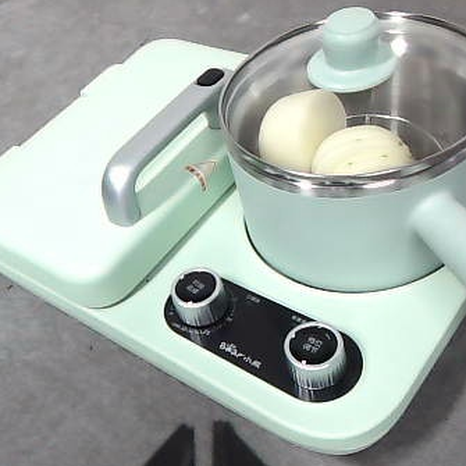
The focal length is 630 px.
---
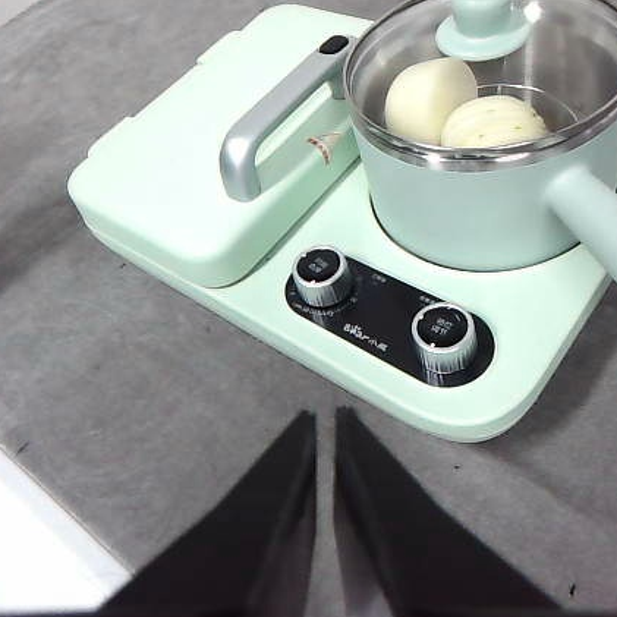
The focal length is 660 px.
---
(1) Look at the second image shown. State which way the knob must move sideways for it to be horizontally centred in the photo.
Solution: left
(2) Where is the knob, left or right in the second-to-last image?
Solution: right
